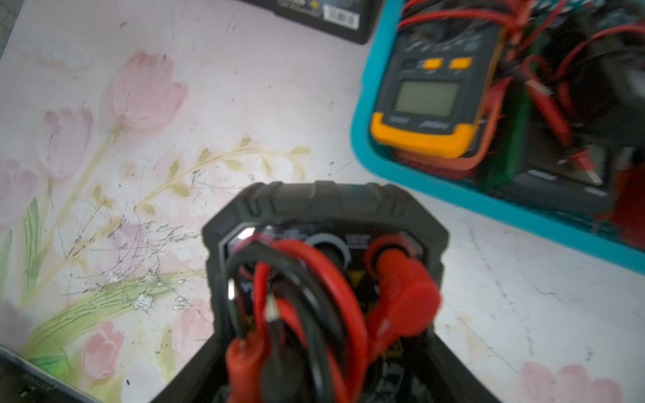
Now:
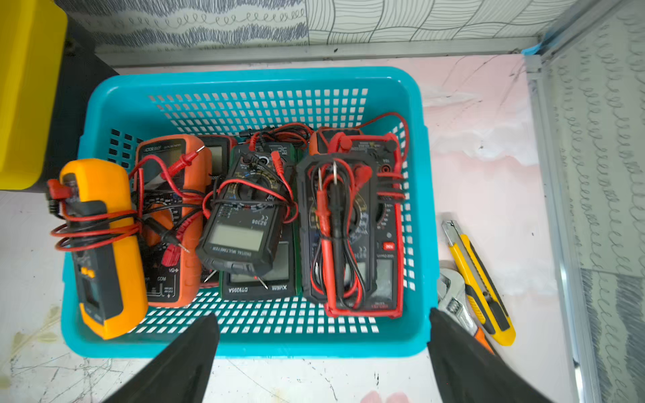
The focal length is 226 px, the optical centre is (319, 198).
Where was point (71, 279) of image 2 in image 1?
[373, 82]
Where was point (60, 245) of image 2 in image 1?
[435, 12]
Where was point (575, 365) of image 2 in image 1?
out of view
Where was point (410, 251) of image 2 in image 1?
out of view
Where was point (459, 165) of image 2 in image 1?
out of view
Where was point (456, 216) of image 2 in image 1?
out of view
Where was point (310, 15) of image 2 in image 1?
out of view
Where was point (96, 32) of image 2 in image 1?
out of view
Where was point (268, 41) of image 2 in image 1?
out of view
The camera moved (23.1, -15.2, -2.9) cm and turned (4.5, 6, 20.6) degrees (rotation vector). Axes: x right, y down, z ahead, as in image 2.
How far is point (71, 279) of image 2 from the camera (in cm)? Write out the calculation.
In image 1: (373, 82)
Lens distortion: small, but non-square pixels can throw off triangulation
Estimated depth ≈ 21.7 cm
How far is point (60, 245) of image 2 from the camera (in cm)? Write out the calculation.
In image 1: (435, 12)
Lens distortion: small, but non-square pixels can throw off triangulation
Estimated depth ≈ 18.6 cm
